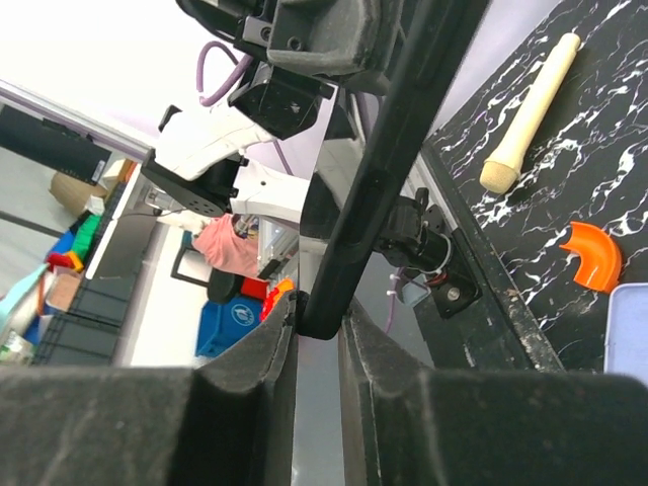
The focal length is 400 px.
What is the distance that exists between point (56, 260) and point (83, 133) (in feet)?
6.81

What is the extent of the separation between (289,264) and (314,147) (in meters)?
0.39

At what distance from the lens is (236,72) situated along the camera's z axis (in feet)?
1.07

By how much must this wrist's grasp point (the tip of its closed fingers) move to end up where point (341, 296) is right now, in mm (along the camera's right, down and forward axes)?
(6, -6, -37)

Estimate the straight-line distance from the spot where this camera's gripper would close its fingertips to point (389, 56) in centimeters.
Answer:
8.5

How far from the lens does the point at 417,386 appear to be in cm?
3.5

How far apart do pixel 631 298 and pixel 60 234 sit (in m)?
3.26

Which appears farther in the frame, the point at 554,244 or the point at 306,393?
the point at 306,393

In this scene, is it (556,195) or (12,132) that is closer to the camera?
(556,195)

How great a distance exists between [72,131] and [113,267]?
37.2 centimetres

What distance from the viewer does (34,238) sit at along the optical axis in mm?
2670

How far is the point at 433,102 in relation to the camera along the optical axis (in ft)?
0.26

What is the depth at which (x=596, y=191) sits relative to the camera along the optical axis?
0.45 meters

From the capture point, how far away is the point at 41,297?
6.987 feet

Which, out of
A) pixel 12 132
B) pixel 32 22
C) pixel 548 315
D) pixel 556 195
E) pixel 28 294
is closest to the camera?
pixel 548 315

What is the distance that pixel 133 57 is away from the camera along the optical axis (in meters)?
0.66

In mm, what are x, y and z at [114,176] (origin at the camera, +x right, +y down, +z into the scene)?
(-1569, -527, 2951)

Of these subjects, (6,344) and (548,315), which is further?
(6,344)

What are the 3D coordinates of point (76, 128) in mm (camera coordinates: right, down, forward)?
(-437, -210, 692)

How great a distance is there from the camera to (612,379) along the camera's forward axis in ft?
0.11

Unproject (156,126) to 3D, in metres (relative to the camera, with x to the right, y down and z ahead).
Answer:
(-0.315, -0.226, 0.738)

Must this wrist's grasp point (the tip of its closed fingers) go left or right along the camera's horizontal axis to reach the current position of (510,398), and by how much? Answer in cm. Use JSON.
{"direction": "right", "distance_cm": 1.7}

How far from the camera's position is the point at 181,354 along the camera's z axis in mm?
2436

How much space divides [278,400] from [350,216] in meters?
0.05

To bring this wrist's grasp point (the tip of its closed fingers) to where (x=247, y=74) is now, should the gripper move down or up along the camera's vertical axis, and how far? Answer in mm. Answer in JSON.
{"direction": "up", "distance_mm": 157}

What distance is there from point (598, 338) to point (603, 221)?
0.425ft

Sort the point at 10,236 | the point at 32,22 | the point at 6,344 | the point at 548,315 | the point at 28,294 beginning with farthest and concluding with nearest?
the point at 10,236 > the point at 28,294 > the point at 6,344 > the point at 32,22 > the point at 548,315
